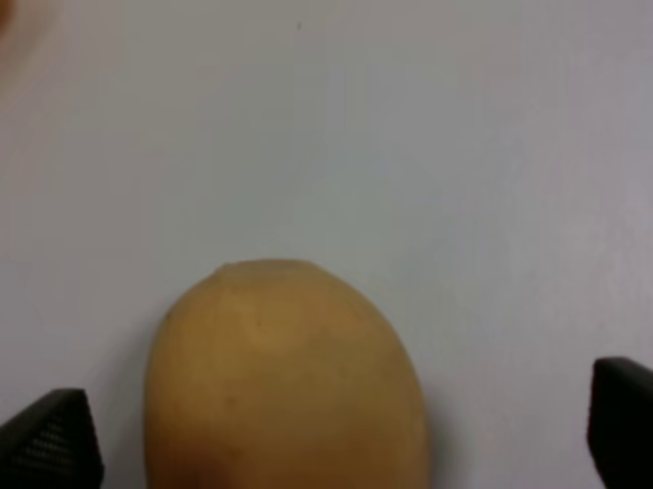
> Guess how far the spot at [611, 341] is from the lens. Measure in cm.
Somewhere near 14.9 centimetres.
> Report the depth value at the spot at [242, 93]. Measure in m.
I'd say 0.164 metres.
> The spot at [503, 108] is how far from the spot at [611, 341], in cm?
It's about 6.4 centimetres.
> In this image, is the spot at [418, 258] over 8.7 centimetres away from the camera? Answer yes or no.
Yes
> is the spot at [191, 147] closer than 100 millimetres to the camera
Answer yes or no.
No
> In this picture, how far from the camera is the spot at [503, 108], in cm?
16.3 centimetres.
